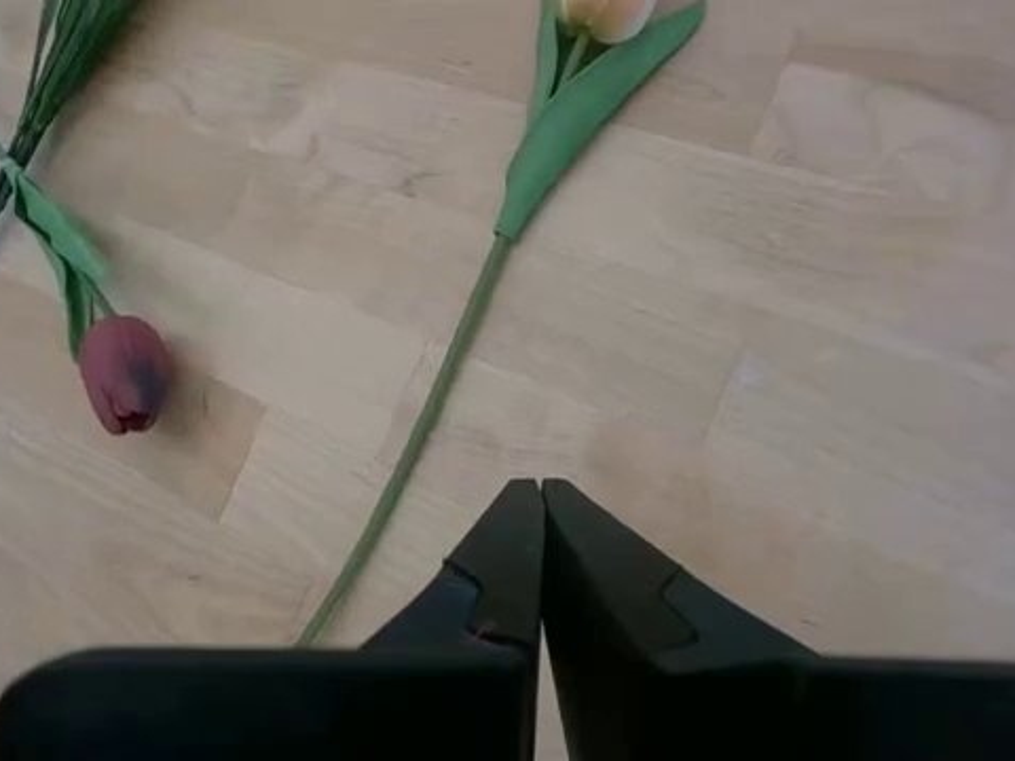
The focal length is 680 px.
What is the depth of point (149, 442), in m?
0.28
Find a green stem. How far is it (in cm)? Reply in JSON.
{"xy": [478, 305], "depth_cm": 24.0}
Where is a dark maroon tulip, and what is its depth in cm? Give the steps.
Position in the image: (125, 360)
Opposite edges: (110, 316), (147, 428)
Apparent size = sqrt((147 - 110)**2 + (428 - 316)**2) = 118 px
Actual size ~ 4.6 cm
Depth = focal length * actual size / apparent size = 680 * 4.6 / 118 = 26.5 cm
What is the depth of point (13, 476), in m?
0.30
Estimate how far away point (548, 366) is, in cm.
22.8
